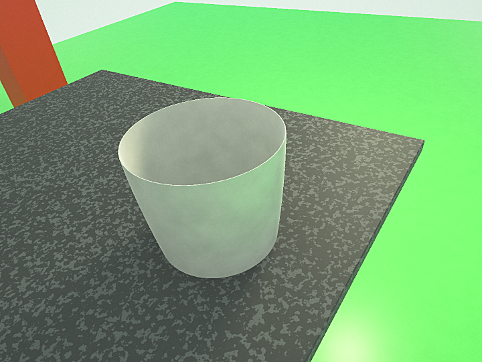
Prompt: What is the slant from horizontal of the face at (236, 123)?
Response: 87°.

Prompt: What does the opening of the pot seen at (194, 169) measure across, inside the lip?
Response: 9.8 in.

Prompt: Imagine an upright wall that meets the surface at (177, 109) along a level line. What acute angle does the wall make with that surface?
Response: 1°.

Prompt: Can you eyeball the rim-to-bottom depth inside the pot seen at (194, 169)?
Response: 8.0 in.

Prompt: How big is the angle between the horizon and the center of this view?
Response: 37°.

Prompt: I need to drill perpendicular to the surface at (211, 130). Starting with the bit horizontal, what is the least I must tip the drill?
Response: 4°.

